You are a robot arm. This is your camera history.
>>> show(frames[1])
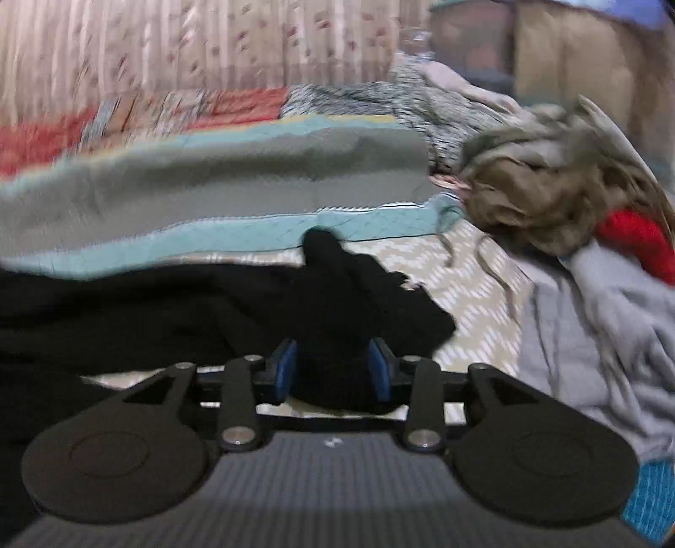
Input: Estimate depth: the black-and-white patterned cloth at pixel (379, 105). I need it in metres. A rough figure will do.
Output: 0.83 metres
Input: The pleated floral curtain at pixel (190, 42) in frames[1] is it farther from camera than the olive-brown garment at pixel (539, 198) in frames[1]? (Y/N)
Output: Y
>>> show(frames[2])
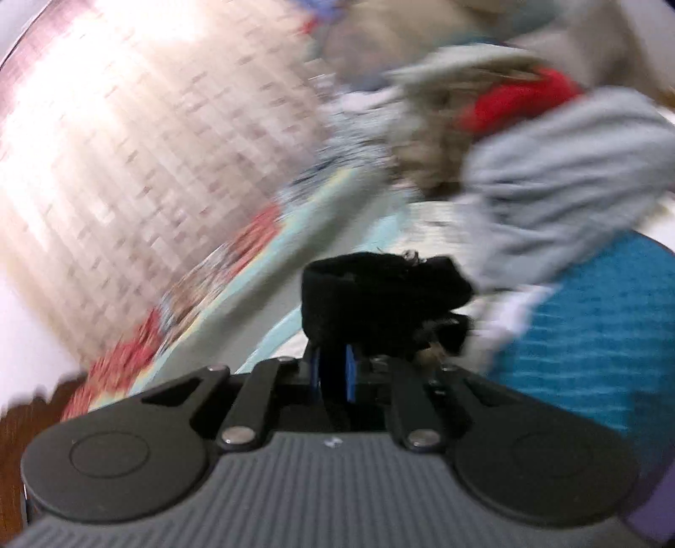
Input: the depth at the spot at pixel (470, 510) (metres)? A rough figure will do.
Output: 0.04 metres
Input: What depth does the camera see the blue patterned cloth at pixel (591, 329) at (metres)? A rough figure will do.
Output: 0.15 metres
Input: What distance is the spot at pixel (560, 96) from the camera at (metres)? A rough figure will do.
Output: 0.28 metres
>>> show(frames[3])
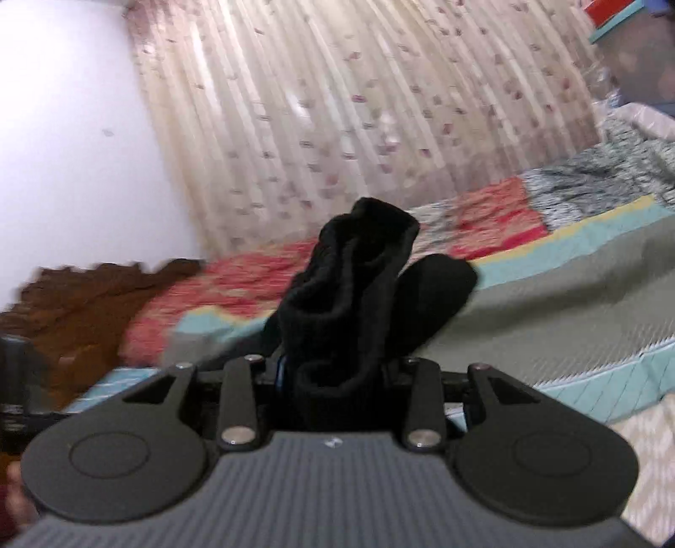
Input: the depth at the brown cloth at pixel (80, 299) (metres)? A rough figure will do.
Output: 0.90 metres
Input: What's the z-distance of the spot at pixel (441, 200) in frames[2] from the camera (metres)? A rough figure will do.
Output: 0.43 metres
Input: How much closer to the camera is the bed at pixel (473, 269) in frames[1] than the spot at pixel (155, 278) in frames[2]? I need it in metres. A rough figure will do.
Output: 1.06 metres
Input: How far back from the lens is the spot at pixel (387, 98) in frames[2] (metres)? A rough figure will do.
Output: 0.74 metres
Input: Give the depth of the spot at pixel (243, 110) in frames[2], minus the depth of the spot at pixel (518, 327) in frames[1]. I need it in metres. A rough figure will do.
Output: 1.04 metres
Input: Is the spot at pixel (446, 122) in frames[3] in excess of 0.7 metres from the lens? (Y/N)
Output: Y
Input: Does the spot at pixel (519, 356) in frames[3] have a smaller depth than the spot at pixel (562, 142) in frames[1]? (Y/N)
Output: N
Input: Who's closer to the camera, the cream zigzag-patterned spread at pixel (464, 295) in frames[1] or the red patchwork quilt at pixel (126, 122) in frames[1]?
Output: the cream zigzag-patterned spread
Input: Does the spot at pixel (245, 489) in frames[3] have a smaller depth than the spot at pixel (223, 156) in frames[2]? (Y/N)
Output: Y
